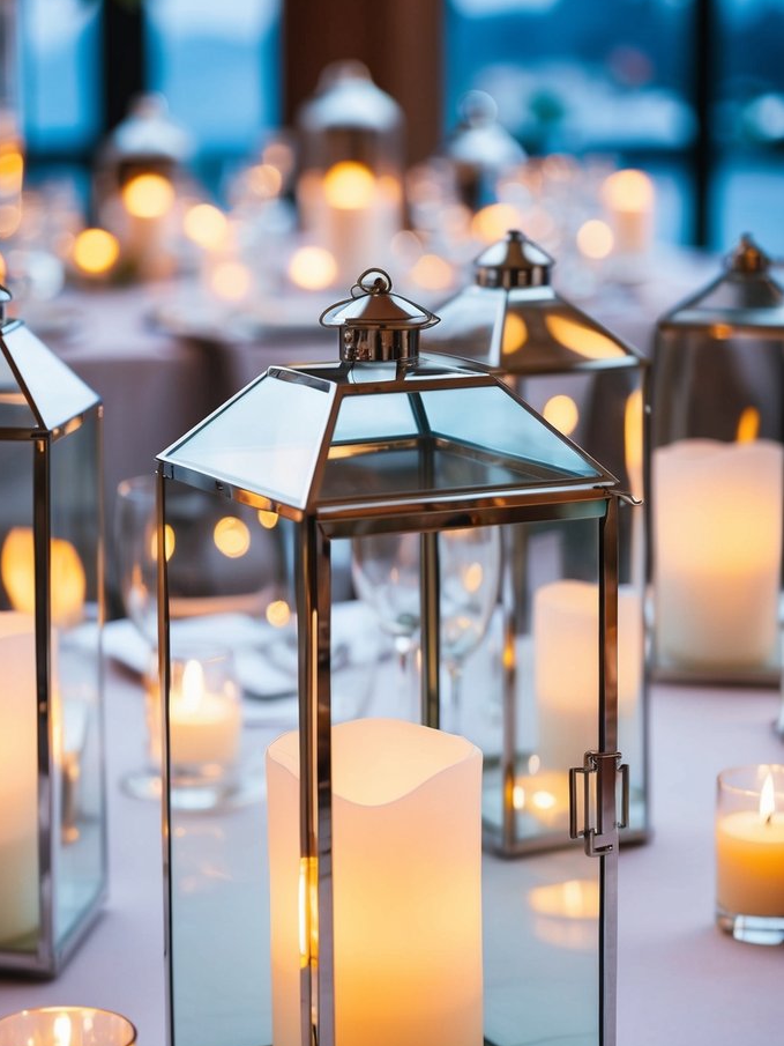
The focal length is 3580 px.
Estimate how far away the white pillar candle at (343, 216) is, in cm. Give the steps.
Edges: (347, 161), (347, 287)
Actual span ≈ 13.7 cm
Span in the image = 287 − 161 = 126 px
Depth = focal length × actual span / span in the image = 3580 × 13.7 / 126 = 389.3 cm
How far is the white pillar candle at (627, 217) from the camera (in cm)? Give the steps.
Edges: (626, 168), (634, 254)
Actual span ≈ 9.5 cm
Span in the image = √((634 − 626)² + (254 − 168)²) = 86 px
Depth = focal length × actual span / span in the image = 3580 × 9.5 / 86 = 395.5 cm
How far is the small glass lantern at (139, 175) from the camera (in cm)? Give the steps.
Edges: (140, 95), (153, 281)
Actual span ≈ 21.1 cm
Span in the image = √((153 − 140)² + (281 − 95)²) = 186 px
Depth = focal length × actual span / span in the image = 3580 × 21.1 / 186 = 406.1 cm
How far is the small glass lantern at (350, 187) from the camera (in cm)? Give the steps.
Edges: (348, 60), (348, 286)
Actual span ≈ 26.9 cm
Span in the image = 286 − 60 = 226 px
Depth = focal length × actual span / span in the image = 3580 × 26.9 / 226 = 426.1 cm
